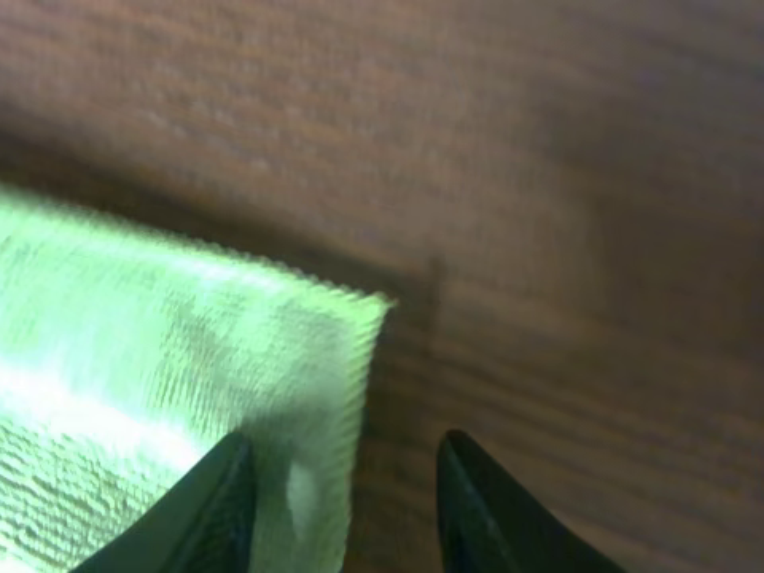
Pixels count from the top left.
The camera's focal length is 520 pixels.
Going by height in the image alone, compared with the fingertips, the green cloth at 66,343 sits higher.
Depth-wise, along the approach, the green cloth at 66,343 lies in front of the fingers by 17 millimeters.
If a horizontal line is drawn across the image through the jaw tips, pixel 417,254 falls above it.
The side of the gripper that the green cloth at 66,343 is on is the left.
